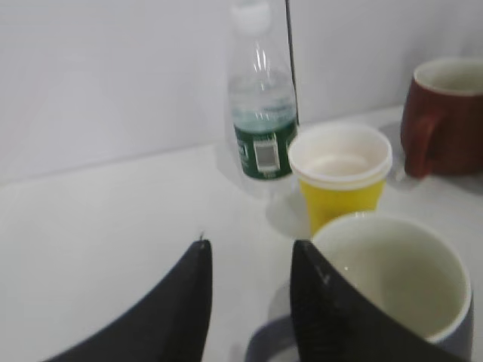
Tell me how far into the scene the gray cup @ (392, 286) sits, measured from the camera. (in metres) Leave out the unit.
Answer:
0.23
Q: lateral offset of the gray cup @ (392, 286) from the end effector's fingertips. (in metres)
Answer:
0.09 right
Which way in the onboard image, up or down, gets the tool pointing at the gray cup @ (392, 286)?
Answer:
down
